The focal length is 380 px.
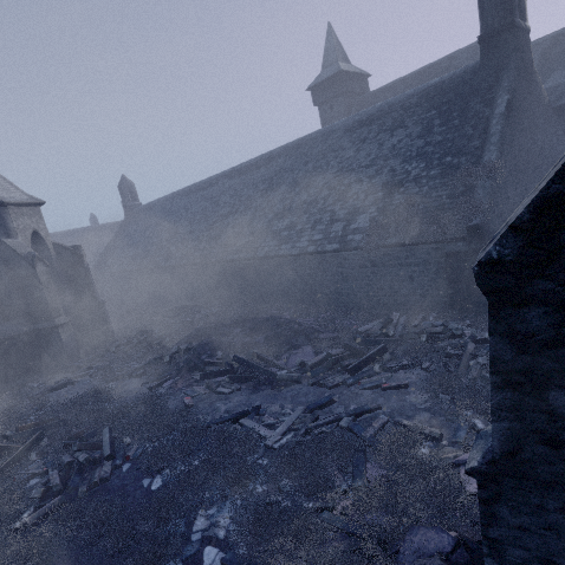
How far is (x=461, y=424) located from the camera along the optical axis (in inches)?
279

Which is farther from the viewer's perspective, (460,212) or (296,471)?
(460,212)

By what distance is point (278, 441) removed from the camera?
7.92 meters

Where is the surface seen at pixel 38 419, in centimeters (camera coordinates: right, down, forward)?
(-733, 413, 1155)

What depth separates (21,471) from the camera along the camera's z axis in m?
9.31

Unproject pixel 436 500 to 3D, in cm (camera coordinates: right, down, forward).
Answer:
(221, 312, 520)

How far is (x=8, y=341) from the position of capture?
1598 centimetres

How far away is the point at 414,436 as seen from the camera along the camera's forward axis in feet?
22.3

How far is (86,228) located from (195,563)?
198 ft

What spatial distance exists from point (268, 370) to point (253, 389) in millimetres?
738

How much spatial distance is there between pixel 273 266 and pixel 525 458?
16883 mm

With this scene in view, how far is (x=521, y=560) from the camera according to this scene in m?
3.29

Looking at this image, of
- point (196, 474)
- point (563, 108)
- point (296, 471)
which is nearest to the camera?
point (296, 471)

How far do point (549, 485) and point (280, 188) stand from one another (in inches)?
823

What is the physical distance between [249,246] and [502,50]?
46.2 ft

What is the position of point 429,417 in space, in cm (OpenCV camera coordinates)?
(307, 282, 764)

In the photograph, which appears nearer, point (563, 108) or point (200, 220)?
point (563, 108)

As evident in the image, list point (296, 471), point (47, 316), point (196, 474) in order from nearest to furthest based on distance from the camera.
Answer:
point (296, 471)
point (196, 474)
point (47, 316)

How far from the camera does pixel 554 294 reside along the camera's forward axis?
265 centimetres

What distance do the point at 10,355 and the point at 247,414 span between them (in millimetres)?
12383

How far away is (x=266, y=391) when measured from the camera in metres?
10.7

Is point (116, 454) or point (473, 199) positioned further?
point (473, 199)

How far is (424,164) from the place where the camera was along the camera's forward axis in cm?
1480
